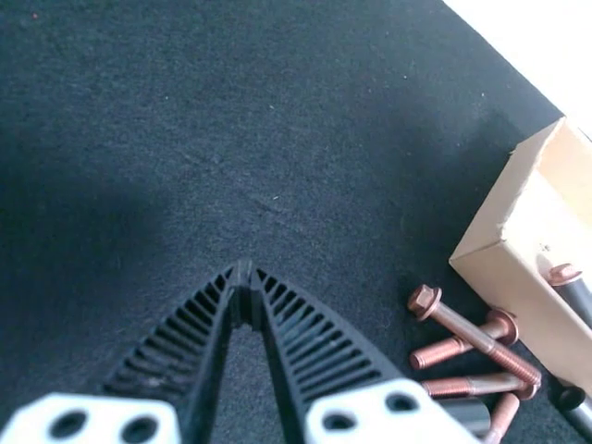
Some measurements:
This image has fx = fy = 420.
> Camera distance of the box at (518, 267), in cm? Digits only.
21.6
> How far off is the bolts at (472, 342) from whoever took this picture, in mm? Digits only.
216
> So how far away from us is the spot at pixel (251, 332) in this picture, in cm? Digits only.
17.9
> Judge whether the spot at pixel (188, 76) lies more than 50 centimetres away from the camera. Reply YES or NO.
NO
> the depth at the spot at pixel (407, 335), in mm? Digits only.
212
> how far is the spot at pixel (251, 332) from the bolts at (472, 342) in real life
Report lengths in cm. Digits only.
11.7
